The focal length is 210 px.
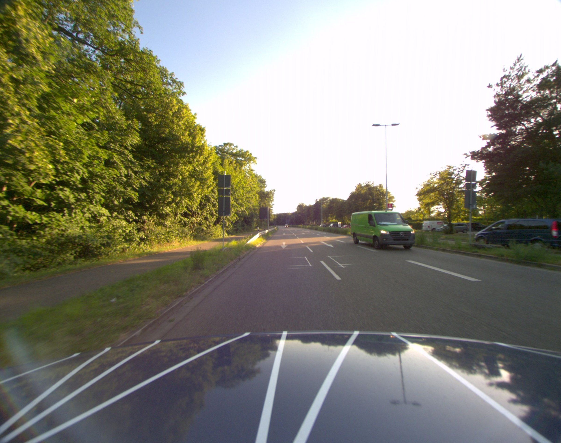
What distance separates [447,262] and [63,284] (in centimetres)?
1297

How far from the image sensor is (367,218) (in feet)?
47.4

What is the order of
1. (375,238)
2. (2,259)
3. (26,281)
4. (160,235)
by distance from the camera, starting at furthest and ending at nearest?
(160,235), (375,238), (26,281), (2,259)

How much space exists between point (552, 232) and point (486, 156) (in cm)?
865

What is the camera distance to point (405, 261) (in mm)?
8691

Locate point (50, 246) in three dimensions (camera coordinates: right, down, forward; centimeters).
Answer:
(-808, 90, 763)

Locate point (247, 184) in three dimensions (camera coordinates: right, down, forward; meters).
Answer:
(-4.85, -5.53, 31.77)

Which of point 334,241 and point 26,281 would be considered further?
point 334,241

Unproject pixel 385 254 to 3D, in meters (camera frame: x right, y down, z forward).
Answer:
(5.47, 1.72, 10.83)

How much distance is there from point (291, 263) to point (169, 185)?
10.0m

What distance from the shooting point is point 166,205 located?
1420cm

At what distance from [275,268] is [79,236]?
7907mm

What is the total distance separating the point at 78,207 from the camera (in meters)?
8.54

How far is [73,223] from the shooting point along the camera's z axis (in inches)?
337

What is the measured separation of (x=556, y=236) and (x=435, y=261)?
778cm

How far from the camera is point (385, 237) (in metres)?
12.2

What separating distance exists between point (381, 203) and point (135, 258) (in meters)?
53.1

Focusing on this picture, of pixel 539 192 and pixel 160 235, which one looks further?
pixel 539 192

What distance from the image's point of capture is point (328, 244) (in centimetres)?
1676

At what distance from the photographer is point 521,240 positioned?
469 inches

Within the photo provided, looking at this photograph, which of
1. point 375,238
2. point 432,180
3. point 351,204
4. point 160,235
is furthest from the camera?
point 351,204

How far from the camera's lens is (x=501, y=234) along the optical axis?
13184 millimetres

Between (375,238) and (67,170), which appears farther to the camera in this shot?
(375,238)
